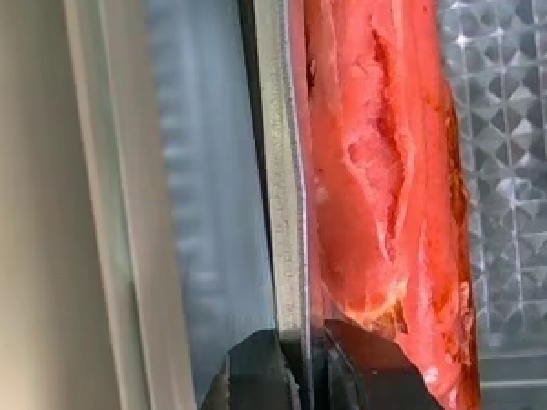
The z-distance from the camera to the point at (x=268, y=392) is 7.5 cm.
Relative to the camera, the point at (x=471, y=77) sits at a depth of 32.2 cm.
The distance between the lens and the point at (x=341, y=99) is 9.5 cm.
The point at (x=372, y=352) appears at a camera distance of 8.1 cm.
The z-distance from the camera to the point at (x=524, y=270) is 32.0 cm.
